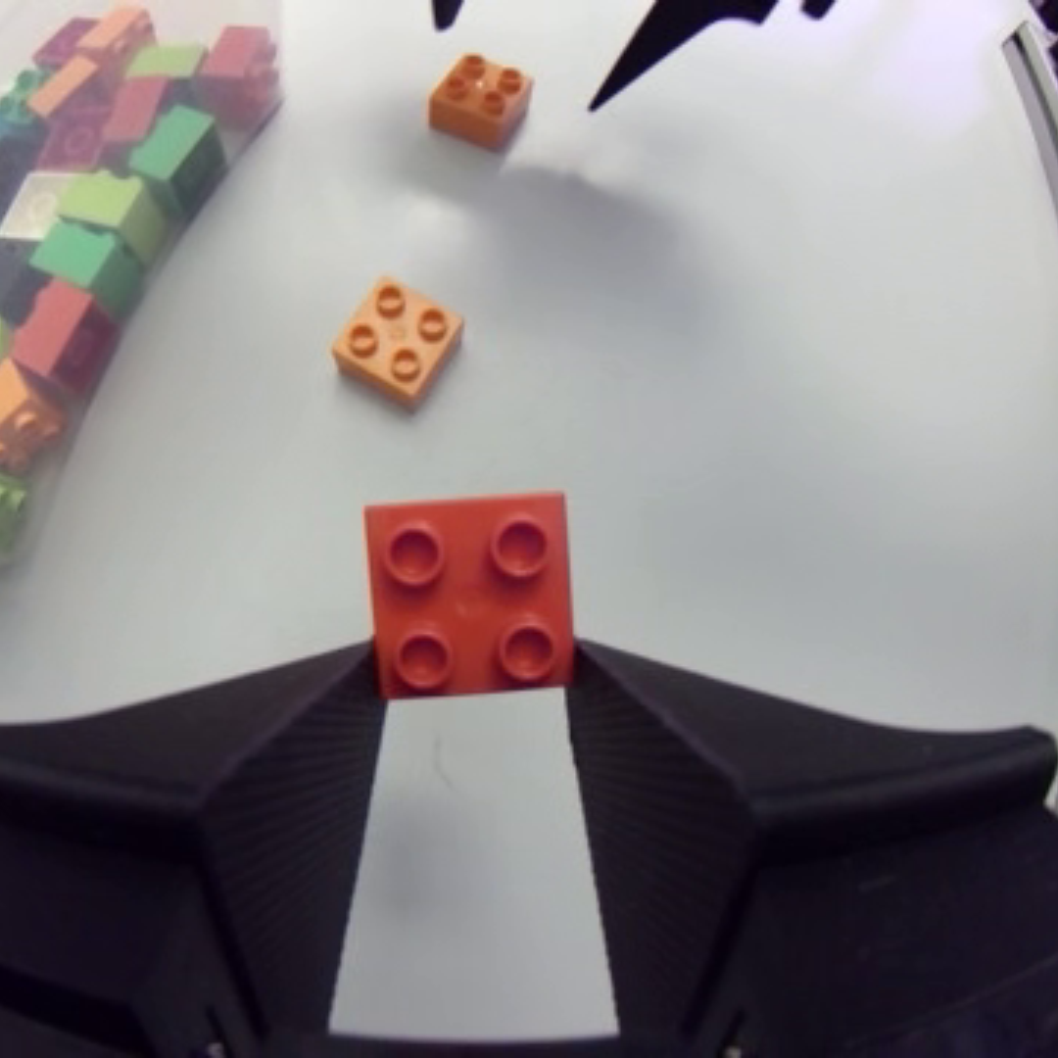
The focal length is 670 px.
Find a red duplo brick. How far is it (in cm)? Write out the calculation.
Location: (465, 556)
Edges: (374, 603), (568, 588)
Apparent size = sqrt((568 - 374)**2 + (603 - 588)**2) = 195 px
True size ~ 3.2 cm
Distance = focal length * true size / apparent size = 670 * 3.2 / 195 = 11.0 cm
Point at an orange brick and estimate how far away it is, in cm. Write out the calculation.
Location: (401, 336)
Edges: (355, 318), (439, 365)
Apparent size = sqrt((439 - 355)**2 + (365 - 318)**2) = 96 px
True size ~ 3.1 cm
Distance = focal length * true size / apparent size = 670 * 3.1 / 96 = 21.6 cm
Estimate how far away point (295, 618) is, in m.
0.207
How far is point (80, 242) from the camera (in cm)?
16.7
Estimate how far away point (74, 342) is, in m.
0.190
